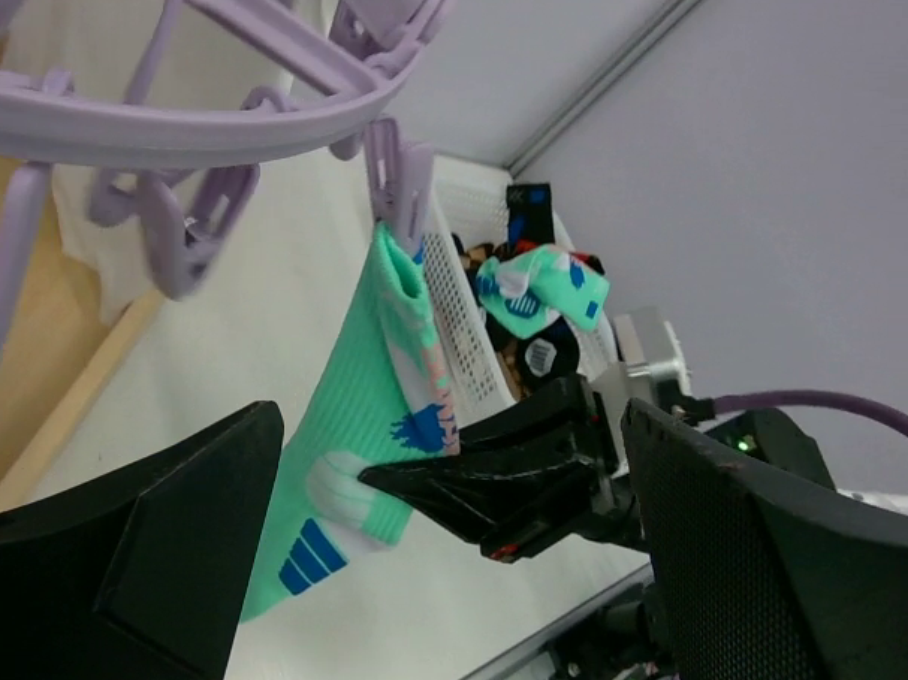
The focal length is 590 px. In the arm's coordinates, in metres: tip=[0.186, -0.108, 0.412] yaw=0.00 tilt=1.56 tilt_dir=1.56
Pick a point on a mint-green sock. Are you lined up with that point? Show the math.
Mint-green sock: pixel (382, 408)
Going straight down, the gripper lands at: (122, 659)
Offset right in the image ≈ 0.046 m
Offset up in the image ≈ 0.083 m
Image right, in the arm's axes = (cos(yaw), sin(yaw)) = (cos(0.00), sin(0.00)) = (1.000, 0.000)
Image up, in the arm's axes = (-sin(yaw), cos(yaw)) = (0.000, 1.000)
Move = offset right × image right + offset up × image up = 0.046 × (1.000, 0.000) + 0.083 × (0.000, 1.000) = (0.046, 0.083) m
New position = tip + move = (0.186, -0.108) + (0.046, 0.083) = (0.232, -0.025) m
Distance to move = √(0.046² + 0.083²) = 0.095 m
Lined up (within 0.02 m)? 0.095 ≥ 0.02, so no
